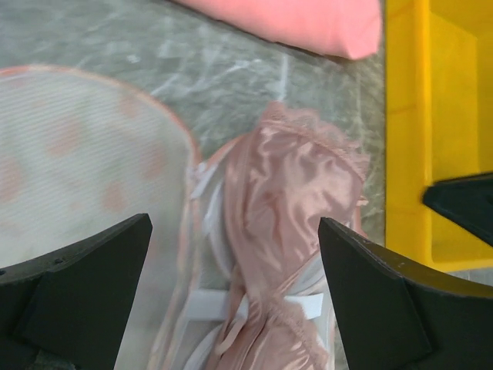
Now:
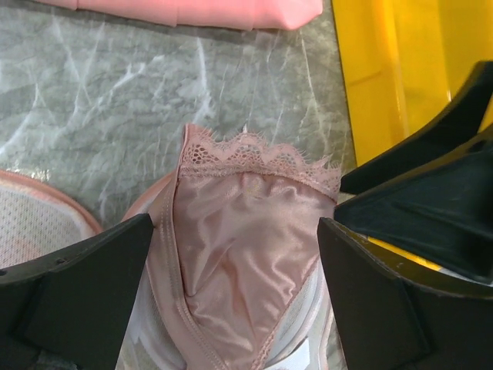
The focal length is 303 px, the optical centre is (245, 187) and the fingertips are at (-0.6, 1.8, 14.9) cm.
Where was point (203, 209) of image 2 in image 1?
[269, 150]
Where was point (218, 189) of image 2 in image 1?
[283, 139]
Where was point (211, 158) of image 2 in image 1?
[283, 117]
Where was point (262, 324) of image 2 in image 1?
[291, 261]
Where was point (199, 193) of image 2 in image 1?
[270, 137]
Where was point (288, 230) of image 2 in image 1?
[323, 194]
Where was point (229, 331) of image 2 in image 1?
[268, 251]
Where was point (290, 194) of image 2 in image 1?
[329, 163]
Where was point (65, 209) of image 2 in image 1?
[184, 134]
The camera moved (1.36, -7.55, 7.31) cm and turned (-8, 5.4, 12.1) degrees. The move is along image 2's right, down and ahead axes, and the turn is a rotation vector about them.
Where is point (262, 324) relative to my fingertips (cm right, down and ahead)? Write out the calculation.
In image 1: (291, 261)
Lens distortion: small
With the camera's turn undone = (291, 261) rotated by (8, -5.4, -12.1) degrees = (271, 209)
Disparity in y = 209 − 324 = -115 px
Pixels from centre = 209 − 187 = 22 px
Depth = (focal length × move down − pixels from centre × move ahead) / disparity = (303 × (-7.55) − 22 × 7.31) / (-115) = (-2287.65 − 160.82) / (-115) = -2448.47 / (-115) = 21.3 cm
Right of the camera ≈ 1.2 cm
Down from the camera ≈ 9.8 cm
From the fingertips = (right, down, depth) − fingertips = (1.2, 9.8, 21.3) − (-0.6, 1.8, 14.9) = (1.8, 8.0, 6.4) cm
Between the fingers? no
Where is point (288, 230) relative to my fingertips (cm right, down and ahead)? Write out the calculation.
In image 1: (323, 194)
Lens distortion: small
With the camera's turn undone = (323, 194) rotated by (8, -5.4, -12.1) degrees = (289, 139)
Disparity in y = 139 − 230 = -91 px
Pixels from centre = 139 − 187 = -48 px
Depth = (focal length × move down − pixels from centre × move ahead) / disparity = (303 × (-7.55) − (-48) × 7.31) / (-91) = (-2287.65 − (-350.88)) / (-91) = -1936.77 / (-91) = 21.3 cm
Right of the camera = (x − centre x) × depth / focal length = (288 − 245) × 21.3 / 303 = 3.0 cm
Down from the camera = (y − centre y) × depth / focal length = (230 − 187) × 21.3 / 303 = 3.0 cm
From the fingertips = (right, down, depth) − fingertips = (3.0, 3.0, 21.3) − (-0.6, 1.8, 14.9) = (3.6, 1.2, 6.4) cm
Between the fingers? no
